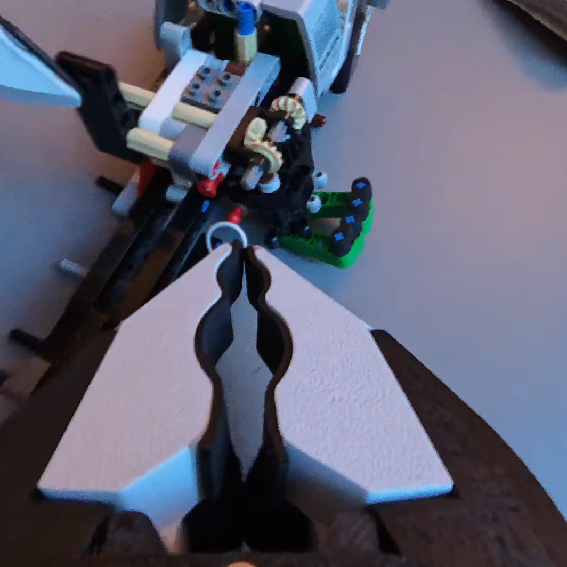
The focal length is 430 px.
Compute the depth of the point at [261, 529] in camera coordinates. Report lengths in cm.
approximately 14 centimeters
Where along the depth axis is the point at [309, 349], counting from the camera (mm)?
approximately 91 millimeters
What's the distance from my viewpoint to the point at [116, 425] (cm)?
approximately 7 centimeters
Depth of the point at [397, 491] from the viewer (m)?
approximately 0.06 meters
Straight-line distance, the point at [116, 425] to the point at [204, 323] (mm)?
approximately 31 millimeters
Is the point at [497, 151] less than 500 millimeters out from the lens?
yes
